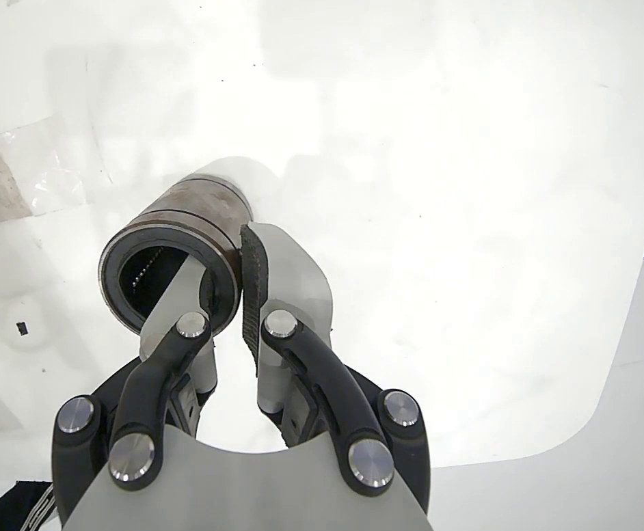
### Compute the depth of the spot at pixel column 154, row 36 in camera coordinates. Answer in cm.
The depth is 14 cm.

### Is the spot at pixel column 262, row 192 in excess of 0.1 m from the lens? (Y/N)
Y

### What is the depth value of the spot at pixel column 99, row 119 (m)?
I'd say 0.15 m.

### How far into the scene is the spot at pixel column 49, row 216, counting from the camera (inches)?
About 7 in.

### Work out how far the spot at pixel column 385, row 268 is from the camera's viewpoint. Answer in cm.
The spot at pixel column 385, row 268 sits about 20 cm away.

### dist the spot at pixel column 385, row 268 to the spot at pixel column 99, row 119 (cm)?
About 18 cm.

